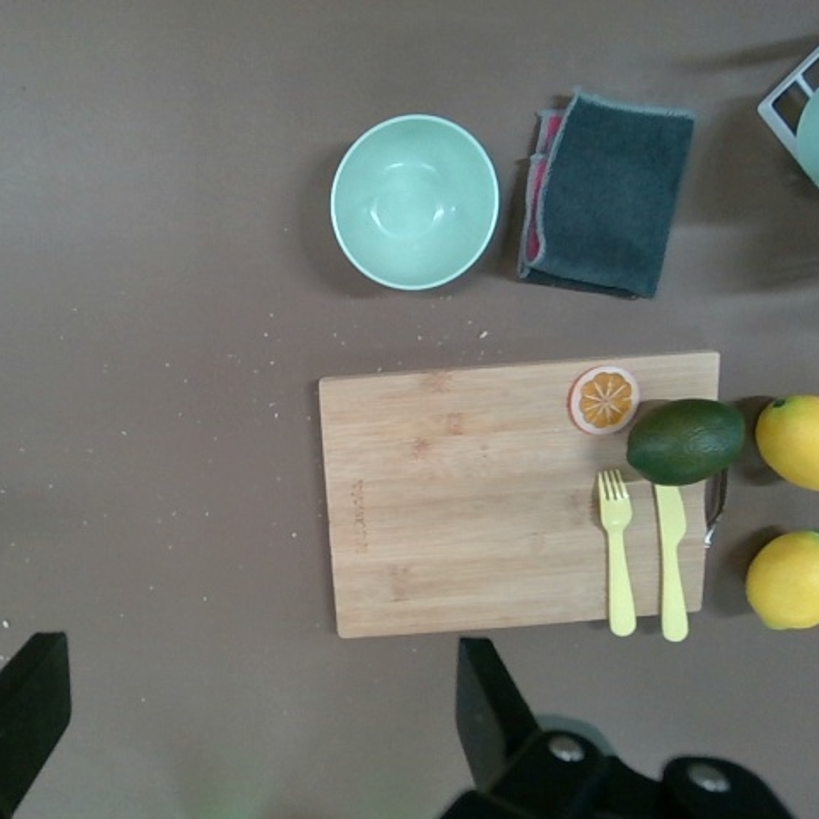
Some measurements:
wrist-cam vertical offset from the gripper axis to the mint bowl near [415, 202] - Up 18 cm
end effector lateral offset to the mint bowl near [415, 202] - Right 9 cm
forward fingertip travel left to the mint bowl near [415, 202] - 37 cm
